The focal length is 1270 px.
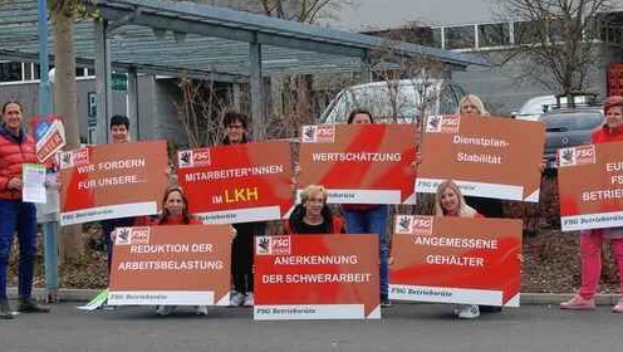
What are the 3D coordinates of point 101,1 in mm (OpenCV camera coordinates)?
(-2796, -2312, 16922)

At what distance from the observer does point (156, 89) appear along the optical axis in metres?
44.7

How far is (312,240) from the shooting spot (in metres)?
11.3

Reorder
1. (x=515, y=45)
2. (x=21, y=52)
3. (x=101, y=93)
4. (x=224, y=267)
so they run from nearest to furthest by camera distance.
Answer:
(x=224, y=267), (x=101, y=93), (x=21, y=52), (x=515, y=45)

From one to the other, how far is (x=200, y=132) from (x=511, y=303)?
6522mm

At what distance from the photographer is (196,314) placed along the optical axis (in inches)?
466

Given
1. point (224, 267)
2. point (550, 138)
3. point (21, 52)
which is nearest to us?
point (224, 267)

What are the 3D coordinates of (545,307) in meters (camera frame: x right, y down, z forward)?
(2.20, 1.23, 11.91)

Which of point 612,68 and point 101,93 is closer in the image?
point 101,93

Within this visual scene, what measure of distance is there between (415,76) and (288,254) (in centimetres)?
448

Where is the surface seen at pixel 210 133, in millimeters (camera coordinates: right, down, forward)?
(-1291, -538, 16255)

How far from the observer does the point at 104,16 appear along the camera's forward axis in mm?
17596

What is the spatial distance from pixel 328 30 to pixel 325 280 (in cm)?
1242

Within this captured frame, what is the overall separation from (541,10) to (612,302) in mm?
24654

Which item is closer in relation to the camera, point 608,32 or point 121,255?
point 121,255

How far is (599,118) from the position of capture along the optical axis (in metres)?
21.9

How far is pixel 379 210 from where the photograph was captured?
39.6 feet

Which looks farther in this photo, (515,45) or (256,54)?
(515,45)

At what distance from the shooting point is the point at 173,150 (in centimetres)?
1697

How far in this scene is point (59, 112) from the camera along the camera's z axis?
14.5 meters

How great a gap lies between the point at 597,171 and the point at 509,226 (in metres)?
1.00

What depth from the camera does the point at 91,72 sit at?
40.1 metres

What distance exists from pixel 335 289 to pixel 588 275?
2.27 m
